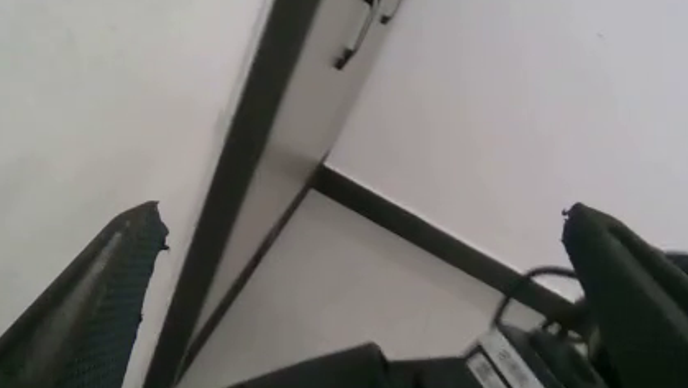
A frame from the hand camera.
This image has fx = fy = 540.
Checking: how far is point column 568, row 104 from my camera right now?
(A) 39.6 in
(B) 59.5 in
(A) 39.6 in
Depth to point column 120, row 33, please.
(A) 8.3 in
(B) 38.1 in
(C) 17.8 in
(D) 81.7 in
(A) 8.3 in
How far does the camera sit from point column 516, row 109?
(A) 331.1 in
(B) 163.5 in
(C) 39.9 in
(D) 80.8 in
(C) 39.9 in
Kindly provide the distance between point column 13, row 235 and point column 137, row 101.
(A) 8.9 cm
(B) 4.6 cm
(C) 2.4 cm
(A) 8.9 cm
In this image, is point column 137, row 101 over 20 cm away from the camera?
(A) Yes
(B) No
(A) Yes
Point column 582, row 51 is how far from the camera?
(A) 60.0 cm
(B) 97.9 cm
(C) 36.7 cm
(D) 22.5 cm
(B) 97.9 cm
